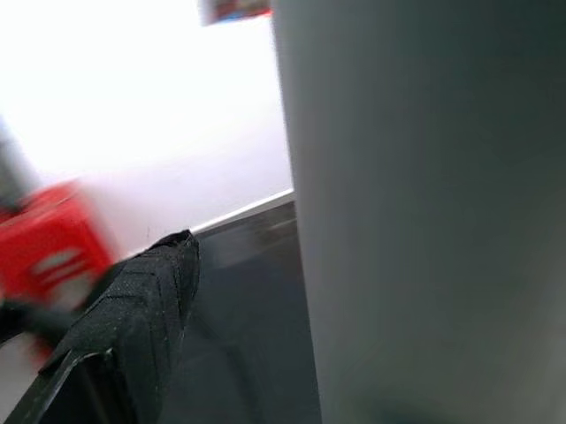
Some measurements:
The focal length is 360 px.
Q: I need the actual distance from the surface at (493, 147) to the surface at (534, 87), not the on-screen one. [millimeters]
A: Straight line: 6 millimeters.
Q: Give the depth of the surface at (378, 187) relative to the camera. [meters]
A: 0.040 meters or so.
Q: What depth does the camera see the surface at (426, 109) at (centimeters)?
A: The depth is 3.5 centimeters.
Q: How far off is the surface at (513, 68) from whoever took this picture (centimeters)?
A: It's 3.2 centimeters away.
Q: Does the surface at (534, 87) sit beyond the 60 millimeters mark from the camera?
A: no
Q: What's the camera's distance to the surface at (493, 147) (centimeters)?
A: Looks like 3.5 centimeters.
